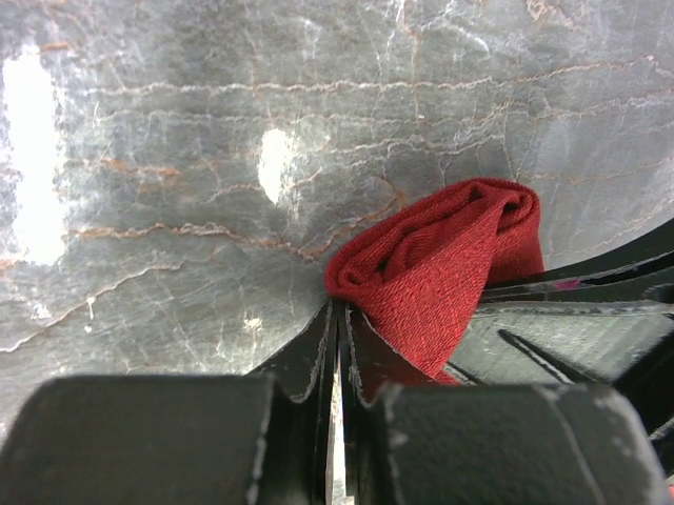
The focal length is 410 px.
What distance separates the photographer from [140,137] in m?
0.105

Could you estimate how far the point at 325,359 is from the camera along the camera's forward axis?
0.097 metres

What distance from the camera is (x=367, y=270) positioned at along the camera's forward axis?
0.440 ft

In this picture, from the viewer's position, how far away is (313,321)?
120 mm

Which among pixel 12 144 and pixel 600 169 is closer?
pixel 12 144

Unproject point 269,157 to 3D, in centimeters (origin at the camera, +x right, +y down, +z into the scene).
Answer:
(-2.2, -2.8, 12.1)

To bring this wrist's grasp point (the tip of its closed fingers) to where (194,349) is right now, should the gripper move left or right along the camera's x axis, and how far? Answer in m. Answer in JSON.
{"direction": "left", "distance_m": 0.048}

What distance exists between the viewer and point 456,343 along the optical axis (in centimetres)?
13.3

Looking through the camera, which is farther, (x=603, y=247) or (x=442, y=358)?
(x=603, y=247)

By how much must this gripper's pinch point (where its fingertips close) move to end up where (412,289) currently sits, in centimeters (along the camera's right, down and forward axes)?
(2.2, -0.8, -2.8)

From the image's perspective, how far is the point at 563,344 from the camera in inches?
5.12

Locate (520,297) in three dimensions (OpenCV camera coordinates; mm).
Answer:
(58, 14, 135)

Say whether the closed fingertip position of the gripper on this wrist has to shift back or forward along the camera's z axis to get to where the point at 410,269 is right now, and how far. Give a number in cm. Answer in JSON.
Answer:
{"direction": "back", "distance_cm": 2.7}

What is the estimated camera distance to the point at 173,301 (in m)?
0.127

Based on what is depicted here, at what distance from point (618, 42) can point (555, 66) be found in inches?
1.23

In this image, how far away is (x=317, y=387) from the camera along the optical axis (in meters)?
0.075

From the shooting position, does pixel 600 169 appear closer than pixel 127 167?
No

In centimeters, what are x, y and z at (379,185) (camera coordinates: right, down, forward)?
(1.2, -2.3, 13.9)

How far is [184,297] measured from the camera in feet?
0.421

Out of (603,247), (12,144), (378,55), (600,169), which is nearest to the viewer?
(12,144)

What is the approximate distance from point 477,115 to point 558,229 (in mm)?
77

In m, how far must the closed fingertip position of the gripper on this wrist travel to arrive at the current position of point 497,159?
0.081

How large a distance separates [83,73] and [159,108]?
0.017 metres

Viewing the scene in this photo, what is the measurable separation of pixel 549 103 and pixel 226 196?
123 mm

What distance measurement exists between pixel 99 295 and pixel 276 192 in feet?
0.194

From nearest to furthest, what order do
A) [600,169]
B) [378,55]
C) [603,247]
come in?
[378,55] < [600,169] < [603,247]

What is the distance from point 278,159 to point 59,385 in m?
0.096
